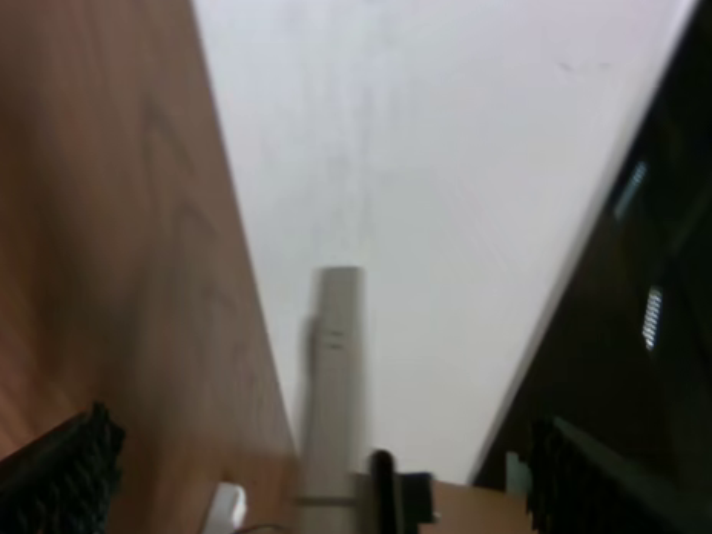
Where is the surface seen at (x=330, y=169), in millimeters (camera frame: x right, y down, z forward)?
(-25, -93, 478)

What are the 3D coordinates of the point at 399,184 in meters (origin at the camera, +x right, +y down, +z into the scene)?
(0.041, -0.079, 0.481)

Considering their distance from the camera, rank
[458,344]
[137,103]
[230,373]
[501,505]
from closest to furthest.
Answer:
1. [137,103]
2. [230,373]
3. [458,344]
4. [501,505]

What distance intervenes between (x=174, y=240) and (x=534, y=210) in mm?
333

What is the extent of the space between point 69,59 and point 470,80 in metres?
0.283

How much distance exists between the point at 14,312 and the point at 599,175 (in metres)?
0.454

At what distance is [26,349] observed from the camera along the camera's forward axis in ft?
0.880

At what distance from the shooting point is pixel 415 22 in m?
0.372

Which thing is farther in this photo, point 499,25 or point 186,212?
point 186,212

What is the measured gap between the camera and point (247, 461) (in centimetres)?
72.2

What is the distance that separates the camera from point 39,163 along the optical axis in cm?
25.8

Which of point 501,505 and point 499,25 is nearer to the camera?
point 499,25

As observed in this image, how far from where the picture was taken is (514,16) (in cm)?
36.1

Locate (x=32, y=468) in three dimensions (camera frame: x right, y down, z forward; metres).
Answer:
(-0.046, 0.029, 0.069)

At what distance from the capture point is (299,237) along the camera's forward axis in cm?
55.3

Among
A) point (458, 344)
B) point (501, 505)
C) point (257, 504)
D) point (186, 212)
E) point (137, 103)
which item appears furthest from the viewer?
point (501, 505)

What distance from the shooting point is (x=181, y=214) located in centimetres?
42.1

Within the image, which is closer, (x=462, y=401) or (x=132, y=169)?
(x=132, y=169)

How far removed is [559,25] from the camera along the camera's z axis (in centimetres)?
36.2

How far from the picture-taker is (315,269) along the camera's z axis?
59.0cm

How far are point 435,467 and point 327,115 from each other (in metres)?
0.764

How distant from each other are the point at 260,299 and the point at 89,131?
38.6 centimetres

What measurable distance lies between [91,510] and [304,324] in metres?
0.604
